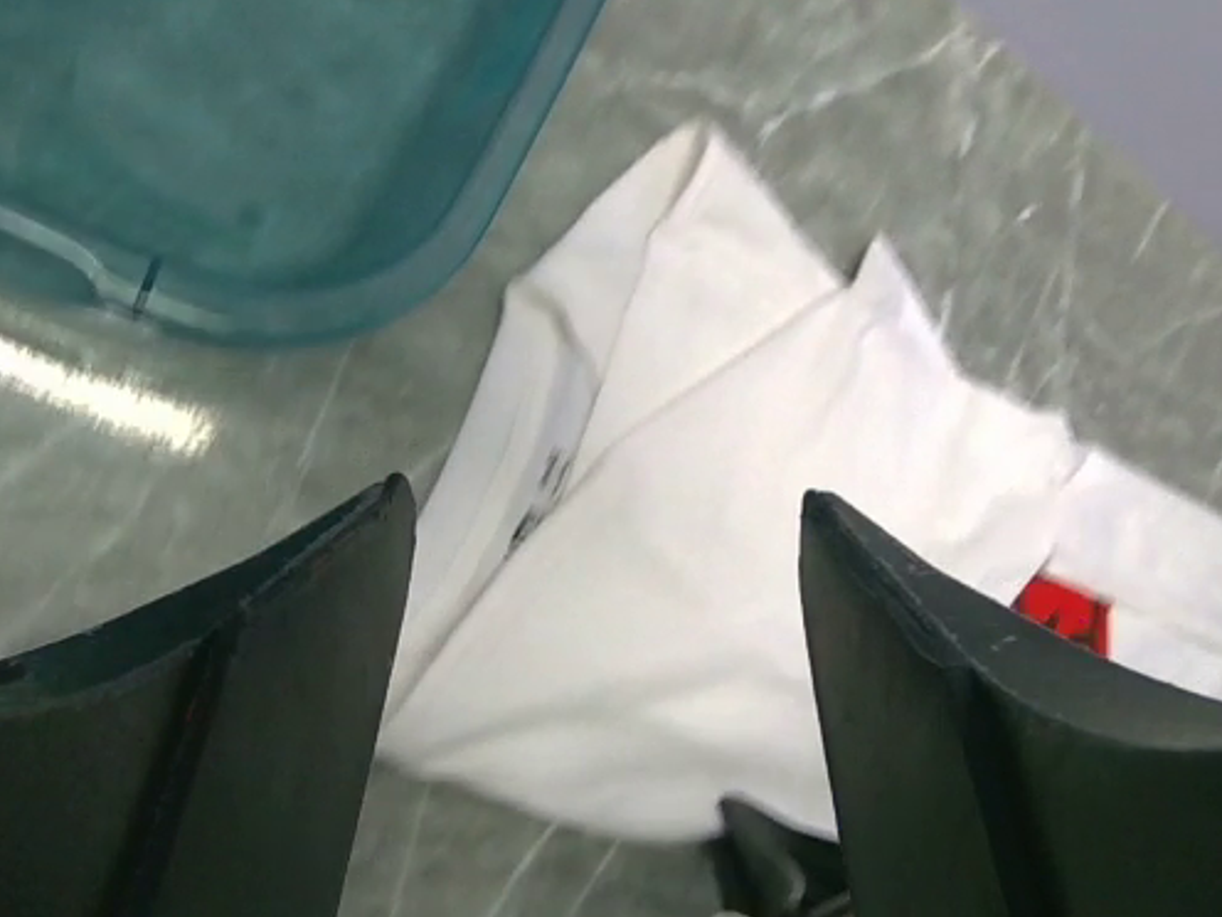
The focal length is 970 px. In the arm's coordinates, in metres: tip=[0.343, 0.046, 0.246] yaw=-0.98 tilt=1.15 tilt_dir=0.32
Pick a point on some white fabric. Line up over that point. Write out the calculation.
White fabric: at (604, 669)
Going straight down, the gripper lands at: (291, 546)
Offset right in the image ≈ 0.129 m
Offset up in the image ≈ -0.045 m
Image right, in the arm's axes = (cos(yaw), sin(yaw)) = (cos(-0.98), sin(-0.98)) = (0.557, -0.830)
Image up, in the arm's axes = (-sin(yaw), cos(yaw)) = (0.830, 0.557)
Move = offset right · image right + offset up · image up = 0.129 · (0.557, -0.830) + (-0.045) · (0.830, 0.557) = (0.035, -0.132) m
Target = tip + move = (0.343, 0.046) + (0.035, -0.132) = (0.378, -0.086) m
Distance to move = √(0.035² + (-0.132)²) = 0.137 m
Lined up to begin with (within 0.02 m)? 0.137 ≥ 0.02, so no
